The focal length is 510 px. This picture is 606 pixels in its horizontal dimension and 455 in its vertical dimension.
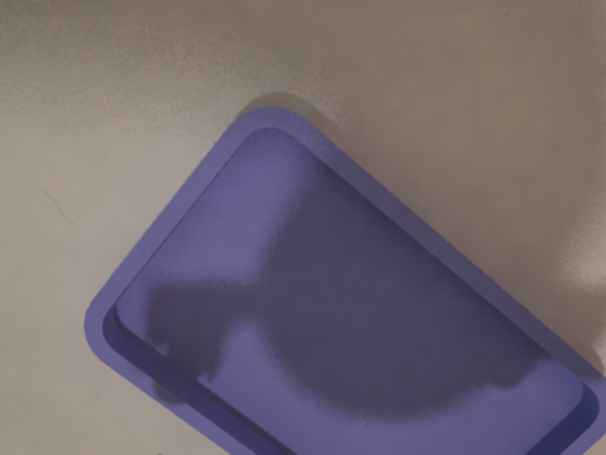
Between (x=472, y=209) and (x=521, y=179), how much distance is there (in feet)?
0.055

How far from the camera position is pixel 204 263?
0.160 metres

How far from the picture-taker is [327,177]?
0.153 metres

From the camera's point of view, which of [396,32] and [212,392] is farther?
[212,392]

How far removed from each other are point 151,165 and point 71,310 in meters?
0.055

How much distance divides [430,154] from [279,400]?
93mm

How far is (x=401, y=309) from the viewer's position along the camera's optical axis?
0.162 metres

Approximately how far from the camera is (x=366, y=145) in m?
0.154

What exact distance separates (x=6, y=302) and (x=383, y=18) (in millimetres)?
147

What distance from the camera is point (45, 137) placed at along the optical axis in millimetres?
155

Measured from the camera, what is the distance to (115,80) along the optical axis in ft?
0.494

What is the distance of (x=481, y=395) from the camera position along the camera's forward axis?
16.9 cm

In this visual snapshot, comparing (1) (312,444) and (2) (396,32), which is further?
(1) (312,444)

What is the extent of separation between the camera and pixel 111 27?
0.147 metres

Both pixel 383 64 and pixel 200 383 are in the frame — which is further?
pixel 200 383

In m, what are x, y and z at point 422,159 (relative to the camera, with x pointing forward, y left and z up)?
(0.155, -0.036, 0.020)

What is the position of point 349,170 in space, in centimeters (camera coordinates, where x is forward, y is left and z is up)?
(14.3, -1.3, 1.6)
